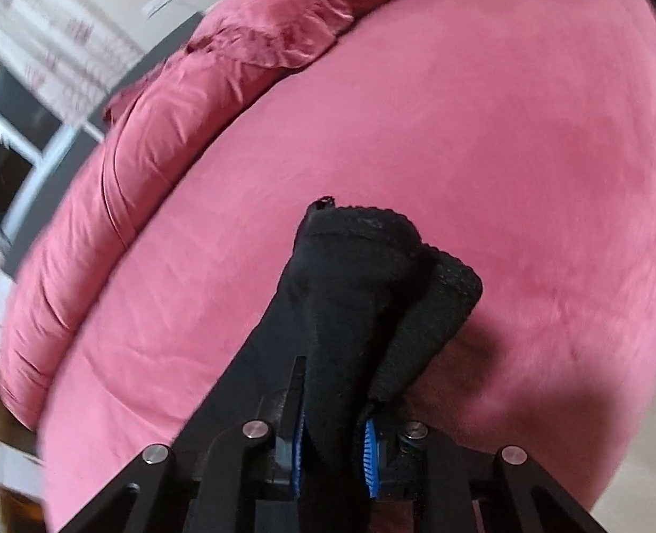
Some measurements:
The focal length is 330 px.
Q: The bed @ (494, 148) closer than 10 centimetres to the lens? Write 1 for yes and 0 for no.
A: 0
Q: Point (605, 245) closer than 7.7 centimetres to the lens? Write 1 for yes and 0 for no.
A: 0
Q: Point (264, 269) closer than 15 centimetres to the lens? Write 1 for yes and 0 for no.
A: 0
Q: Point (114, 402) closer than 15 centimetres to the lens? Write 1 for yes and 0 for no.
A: 0
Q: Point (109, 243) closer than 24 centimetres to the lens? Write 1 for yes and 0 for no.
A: 0
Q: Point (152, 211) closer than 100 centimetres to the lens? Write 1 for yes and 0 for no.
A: 1
